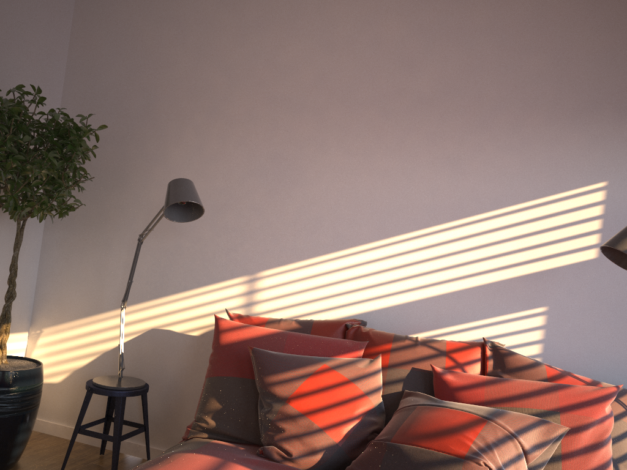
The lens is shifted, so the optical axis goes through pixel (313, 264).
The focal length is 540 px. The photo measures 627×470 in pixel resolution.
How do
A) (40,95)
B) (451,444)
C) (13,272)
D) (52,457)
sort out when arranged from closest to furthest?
1. (451,444)
2. (13,272)
3. (52,457)
4. (40,95)

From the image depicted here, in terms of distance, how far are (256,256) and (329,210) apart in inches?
19.7

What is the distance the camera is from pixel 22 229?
115 inches

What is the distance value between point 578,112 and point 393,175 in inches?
37.7

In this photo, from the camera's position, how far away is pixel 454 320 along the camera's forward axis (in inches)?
110

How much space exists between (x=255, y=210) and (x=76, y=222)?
4.04 feet

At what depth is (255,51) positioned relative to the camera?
126 inches

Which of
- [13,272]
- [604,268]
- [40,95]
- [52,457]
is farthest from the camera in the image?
[40,95]

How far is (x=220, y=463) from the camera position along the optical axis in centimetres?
186

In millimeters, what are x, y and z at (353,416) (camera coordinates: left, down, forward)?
(-158, 599, 2142)

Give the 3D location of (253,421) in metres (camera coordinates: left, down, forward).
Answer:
(0.25, 0.65, 2.25)

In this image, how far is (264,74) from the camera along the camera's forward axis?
10.4ft

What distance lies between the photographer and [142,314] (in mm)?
3316

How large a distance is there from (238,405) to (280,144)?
60.4 inches

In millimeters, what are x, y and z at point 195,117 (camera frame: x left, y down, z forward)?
(713, -890, 3280)

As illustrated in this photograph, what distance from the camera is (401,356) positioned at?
99.3 inches

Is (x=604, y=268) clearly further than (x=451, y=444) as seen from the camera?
Yes

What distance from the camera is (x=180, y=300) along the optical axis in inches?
128

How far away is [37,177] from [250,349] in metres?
1.49

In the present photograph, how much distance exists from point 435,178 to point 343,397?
1.31 meters

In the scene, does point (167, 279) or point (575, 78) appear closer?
point (575, 78)

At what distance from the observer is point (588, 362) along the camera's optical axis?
262 cm

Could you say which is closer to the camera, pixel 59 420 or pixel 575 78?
pixel 575 78
